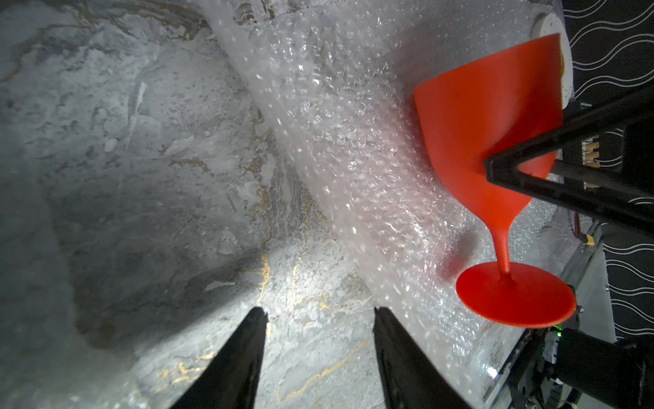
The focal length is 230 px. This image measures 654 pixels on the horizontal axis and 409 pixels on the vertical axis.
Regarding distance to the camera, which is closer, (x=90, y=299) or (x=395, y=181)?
(x=90, y=299)

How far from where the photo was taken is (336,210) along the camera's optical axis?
15.4 centimetres

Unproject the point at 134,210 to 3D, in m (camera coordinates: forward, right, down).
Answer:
(0.104, -0.086, 0.006)

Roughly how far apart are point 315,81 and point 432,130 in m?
0.09

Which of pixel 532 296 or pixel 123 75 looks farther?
pixel 532 296

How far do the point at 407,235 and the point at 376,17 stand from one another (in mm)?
158

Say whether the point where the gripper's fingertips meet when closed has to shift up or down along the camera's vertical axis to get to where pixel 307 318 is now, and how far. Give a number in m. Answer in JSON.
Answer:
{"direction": "down", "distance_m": 0.022}

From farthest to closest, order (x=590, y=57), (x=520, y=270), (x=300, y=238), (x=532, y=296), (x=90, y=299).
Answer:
1. (x=590, y=57)
2. (x=520, y=270)
3. (x=532, y=296)
4. (x=300, y=238)
5. (x=90, y=299)

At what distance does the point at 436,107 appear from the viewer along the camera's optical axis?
0.513 ft

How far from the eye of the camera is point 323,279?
0.492ft

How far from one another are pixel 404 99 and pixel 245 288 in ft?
0.56

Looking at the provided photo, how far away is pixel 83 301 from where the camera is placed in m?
0.10

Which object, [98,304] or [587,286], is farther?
[587,286]

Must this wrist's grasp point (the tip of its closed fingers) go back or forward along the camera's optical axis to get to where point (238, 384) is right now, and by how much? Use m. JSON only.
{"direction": "back", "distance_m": 0.026}

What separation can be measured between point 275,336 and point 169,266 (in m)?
0.07

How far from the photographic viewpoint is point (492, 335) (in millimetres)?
250

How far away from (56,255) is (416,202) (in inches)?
8.24

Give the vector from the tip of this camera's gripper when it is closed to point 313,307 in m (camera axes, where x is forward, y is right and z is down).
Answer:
(0.052, -0.007, 0.017)

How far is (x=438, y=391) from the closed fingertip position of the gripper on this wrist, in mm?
48

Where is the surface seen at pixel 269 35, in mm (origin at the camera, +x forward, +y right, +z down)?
(133, -31, -88)

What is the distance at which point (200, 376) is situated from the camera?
0.06m

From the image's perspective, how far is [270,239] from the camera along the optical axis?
134mm

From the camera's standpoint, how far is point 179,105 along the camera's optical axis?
11.2 cm

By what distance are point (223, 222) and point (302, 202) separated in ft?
0.15

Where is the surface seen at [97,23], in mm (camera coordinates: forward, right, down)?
(98, -97, -69)

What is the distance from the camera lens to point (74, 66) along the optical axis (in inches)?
3.72

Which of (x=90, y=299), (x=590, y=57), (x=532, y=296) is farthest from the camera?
(x=590, y=57)
